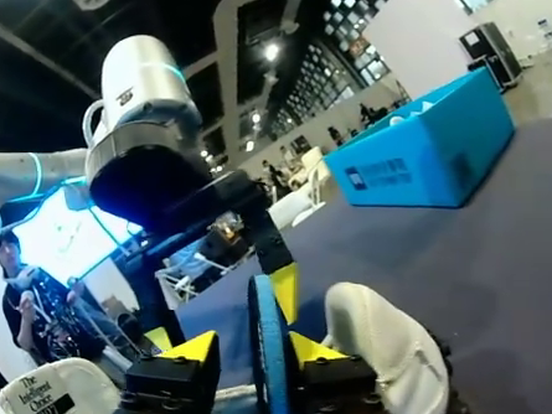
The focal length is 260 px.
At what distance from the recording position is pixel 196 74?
19.267 ft

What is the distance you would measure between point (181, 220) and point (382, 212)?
406 mm

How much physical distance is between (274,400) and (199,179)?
0.157 metres

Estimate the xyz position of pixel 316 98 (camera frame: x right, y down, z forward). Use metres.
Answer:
(1.276, -3.310, 7.411)

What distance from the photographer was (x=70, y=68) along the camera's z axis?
3.286 metres

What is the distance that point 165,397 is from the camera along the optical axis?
6.2cm

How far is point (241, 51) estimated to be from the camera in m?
6.019

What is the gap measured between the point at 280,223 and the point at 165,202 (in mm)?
1489

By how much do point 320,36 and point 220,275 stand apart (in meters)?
7.235

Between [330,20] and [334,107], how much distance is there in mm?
2666

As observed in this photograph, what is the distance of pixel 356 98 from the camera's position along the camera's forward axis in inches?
264.70

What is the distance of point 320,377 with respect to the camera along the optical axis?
6.9cm

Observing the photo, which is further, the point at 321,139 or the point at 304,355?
the point at 321,139

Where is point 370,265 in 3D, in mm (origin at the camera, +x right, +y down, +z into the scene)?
(132, 79, 341)

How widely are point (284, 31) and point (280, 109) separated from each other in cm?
252.5

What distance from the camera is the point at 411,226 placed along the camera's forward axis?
360 millimetres

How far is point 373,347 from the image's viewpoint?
3.11 inches

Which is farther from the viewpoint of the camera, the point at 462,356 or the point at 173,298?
the point at 173,298

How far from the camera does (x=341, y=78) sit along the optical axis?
22.323 feet

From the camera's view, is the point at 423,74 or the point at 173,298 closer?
the point at 173,298

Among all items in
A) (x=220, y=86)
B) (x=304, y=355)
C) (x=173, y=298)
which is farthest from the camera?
(x=220, y=86)

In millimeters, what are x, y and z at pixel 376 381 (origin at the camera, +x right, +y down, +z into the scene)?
(34, 55, 66)

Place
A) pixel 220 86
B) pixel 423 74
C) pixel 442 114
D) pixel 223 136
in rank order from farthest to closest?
pixel 223 136
pixel 220 86
pixel 423 74
pixel 442 114
